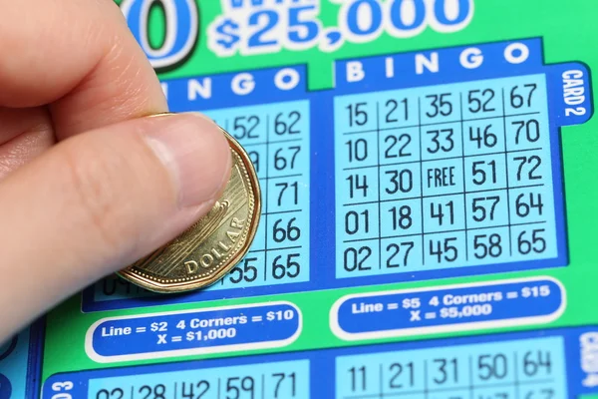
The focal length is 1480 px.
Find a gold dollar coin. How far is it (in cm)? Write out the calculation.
Pixel: (207, 236)
Edges: (157, 290), (257, 181)
Apparent size = √((257 - 157)² + (290 - 181)²) = 148 px
Actual size ≈ 2.1 cm
Depth = focal length × actual size / apparent size = 1480 × 2.1 / 148 = 21.0 cm
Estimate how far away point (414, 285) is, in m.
0.207
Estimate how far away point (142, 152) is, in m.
0.196
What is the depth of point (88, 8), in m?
0.212
